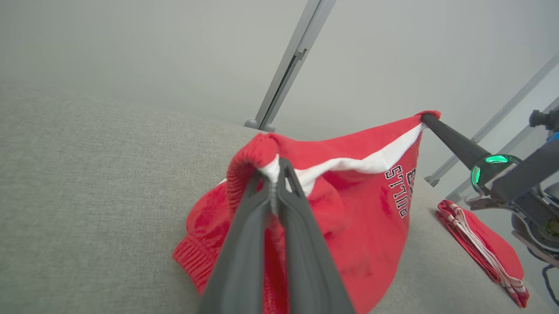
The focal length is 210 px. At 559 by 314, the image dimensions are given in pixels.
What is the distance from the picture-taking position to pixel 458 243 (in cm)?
38.2

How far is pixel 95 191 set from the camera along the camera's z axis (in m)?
0.179

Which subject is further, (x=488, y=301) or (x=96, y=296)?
(x=488, y=301)

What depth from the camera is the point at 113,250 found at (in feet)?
0.494

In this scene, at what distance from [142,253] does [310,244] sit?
15.6 cm

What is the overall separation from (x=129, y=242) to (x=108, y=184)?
0.210 feet

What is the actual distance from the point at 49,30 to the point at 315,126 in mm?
758

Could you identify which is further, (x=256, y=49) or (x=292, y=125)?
(x=292, y=125)

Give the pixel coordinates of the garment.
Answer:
(358, 226)

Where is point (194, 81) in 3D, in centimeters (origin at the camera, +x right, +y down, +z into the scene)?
(-23.7, -18.8, 59.1)

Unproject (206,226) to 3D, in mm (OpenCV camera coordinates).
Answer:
(-59, 62, 170)

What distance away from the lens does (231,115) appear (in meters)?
0.691

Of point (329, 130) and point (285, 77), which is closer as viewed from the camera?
point (285, 77)

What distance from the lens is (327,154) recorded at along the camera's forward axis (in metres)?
0.146

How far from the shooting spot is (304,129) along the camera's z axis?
812 mm

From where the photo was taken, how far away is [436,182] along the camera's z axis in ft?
3.835

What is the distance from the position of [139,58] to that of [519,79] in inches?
57.46

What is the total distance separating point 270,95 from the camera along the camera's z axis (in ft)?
2.257
